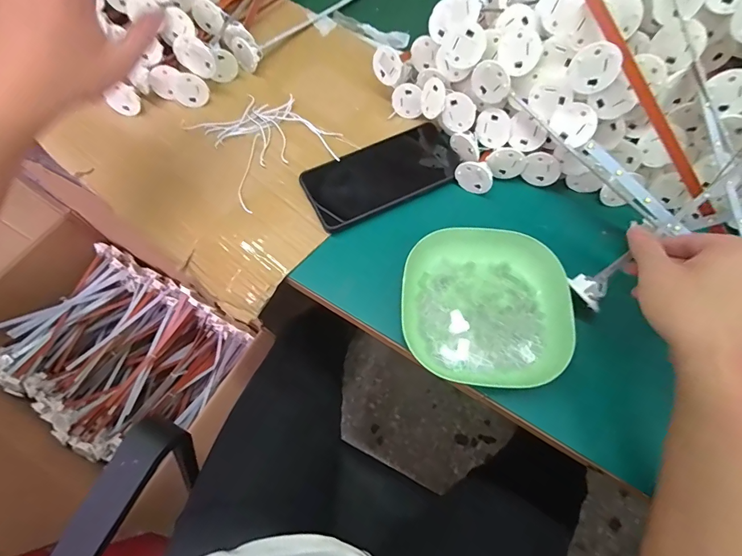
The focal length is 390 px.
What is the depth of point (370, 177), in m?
0.410
